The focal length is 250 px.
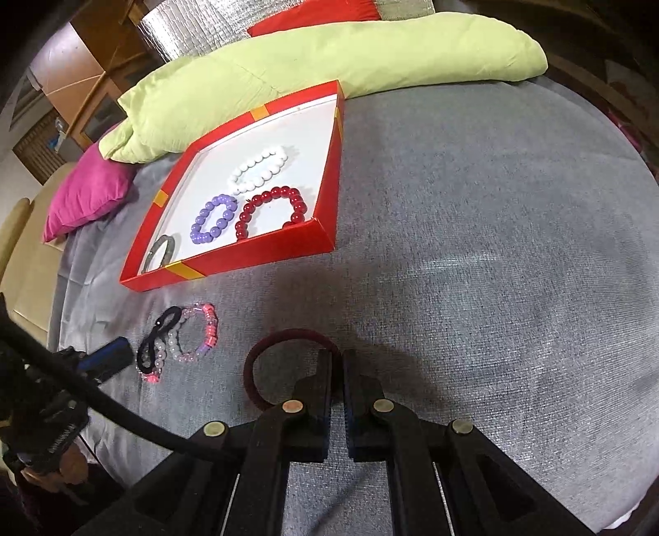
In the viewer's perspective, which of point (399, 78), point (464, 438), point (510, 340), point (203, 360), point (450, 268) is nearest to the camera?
point (464, 438)

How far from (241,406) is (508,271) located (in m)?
0.173

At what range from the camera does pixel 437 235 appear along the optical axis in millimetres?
141

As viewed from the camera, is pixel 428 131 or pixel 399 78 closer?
pixel 428 131

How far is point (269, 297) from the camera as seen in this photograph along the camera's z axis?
161 millimetres

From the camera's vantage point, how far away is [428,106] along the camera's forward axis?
215 mm

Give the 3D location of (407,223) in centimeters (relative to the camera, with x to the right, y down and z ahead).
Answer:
(4.7, -4.2, 15.1)

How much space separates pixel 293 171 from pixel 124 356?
0.213 meters

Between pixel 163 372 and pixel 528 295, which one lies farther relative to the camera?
pixel 163 372

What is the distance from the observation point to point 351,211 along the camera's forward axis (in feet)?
0.561

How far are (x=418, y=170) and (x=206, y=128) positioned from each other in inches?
14.11

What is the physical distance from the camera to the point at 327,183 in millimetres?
157

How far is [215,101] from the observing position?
27.9cm

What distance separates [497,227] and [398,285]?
0.247 ft

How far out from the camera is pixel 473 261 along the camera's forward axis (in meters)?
0.126

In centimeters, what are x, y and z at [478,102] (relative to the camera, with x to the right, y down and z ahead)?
(17.0, -22.1, 19.9)

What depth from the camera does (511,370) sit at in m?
0.095

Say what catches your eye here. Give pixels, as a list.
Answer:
- maroon hair tie [264, 355]
